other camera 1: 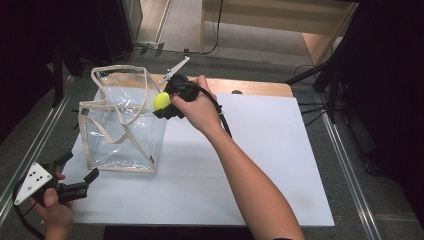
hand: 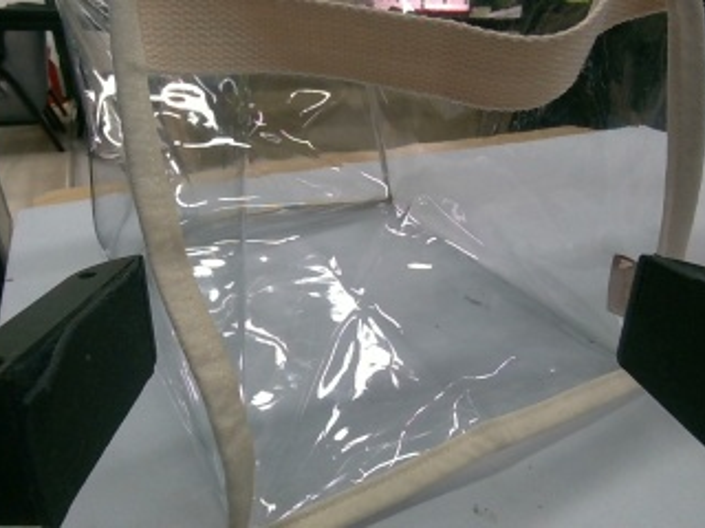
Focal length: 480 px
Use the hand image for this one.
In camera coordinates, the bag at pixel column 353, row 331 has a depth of 10.0 inches.
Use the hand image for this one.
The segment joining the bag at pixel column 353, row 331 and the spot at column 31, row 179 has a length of 94.6 inches.
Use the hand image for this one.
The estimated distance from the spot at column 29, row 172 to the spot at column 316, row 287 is 96.9 inches.
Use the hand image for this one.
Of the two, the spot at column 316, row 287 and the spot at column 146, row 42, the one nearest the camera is the spot at column 146, row 42.
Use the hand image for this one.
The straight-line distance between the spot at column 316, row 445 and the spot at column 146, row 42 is 6.0 inches.
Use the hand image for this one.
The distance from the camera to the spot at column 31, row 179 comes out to 83.2 inches.
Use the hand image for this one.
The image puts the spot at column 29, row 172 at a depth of 86.2 inches.
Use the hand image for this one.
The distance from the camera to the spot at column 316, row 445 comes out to 7.4 inches.
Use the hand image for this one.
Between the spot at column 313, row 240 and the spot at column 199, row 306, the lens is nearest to the spot at column 199, row 306.
